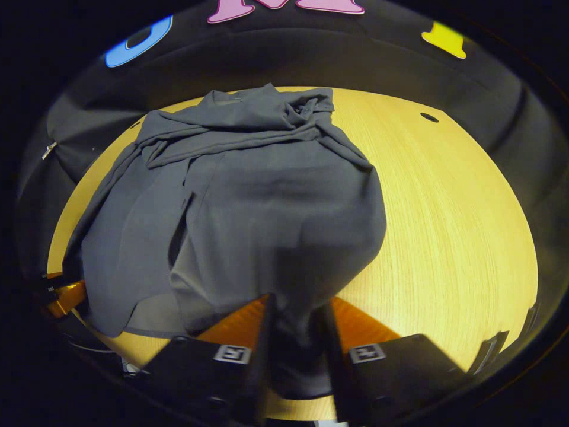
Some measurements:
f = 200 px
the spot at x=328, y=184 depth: 19.8 centimetres.
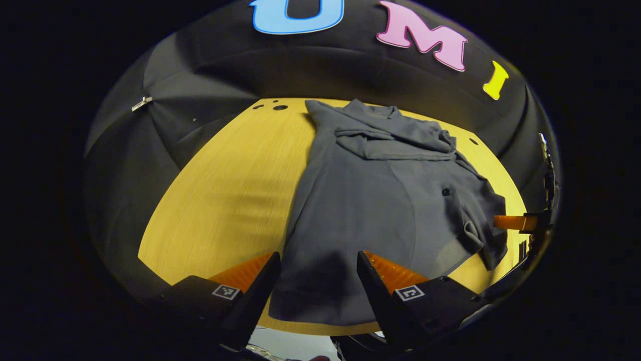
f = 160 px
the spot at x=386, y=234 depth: 18.4 centimetres.
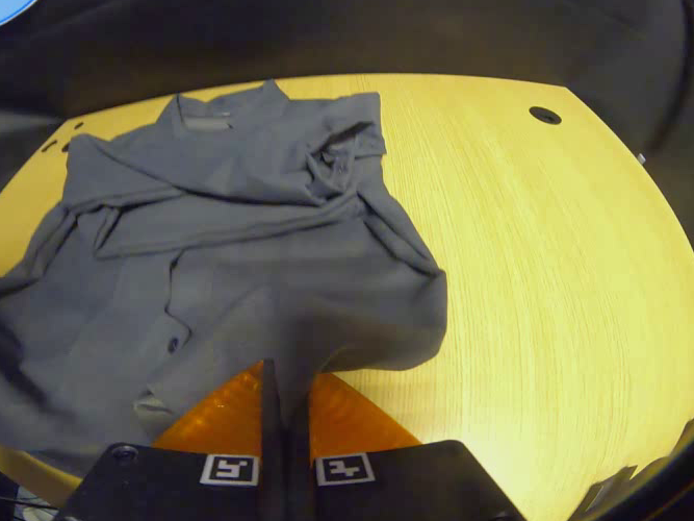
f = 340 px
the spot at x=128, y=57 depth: 38.6 centimetres.
